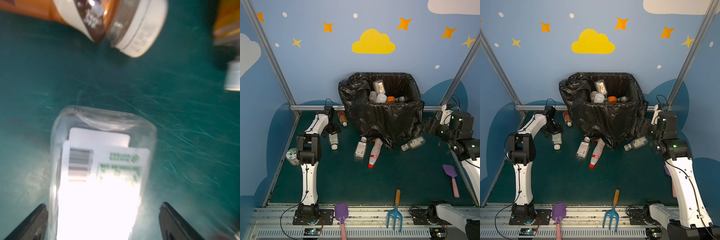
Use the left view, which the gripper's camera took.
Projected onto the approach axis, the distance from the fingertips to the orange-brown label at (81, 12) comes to 0.8 in.
